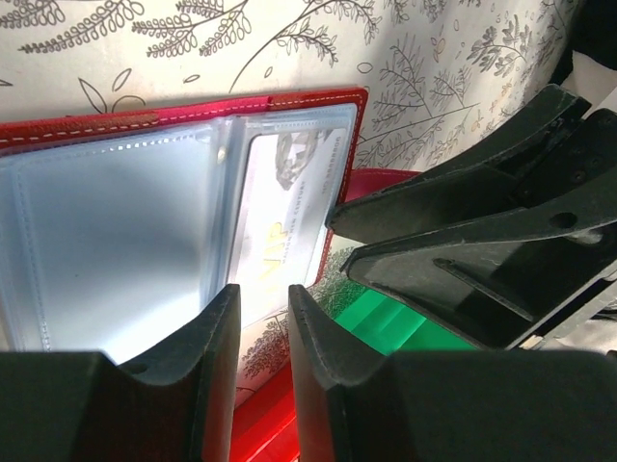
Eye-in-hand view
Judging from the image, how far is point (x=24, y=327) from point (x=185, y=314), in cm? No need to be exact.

My estimate is 6 centimeters.

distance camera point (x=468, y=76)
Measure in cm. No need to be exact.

26 centimeters or so.

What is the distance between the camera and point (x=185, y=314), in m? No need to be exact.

Point (x=185, y=314) sits about 0.15 meters away.

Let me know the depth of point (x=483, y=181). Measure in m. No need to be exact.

0.20 meters or so.

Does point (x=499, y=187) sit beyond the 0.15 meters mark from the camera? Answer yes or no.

yes

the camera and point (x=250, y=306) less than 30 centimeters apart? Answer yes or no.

yes

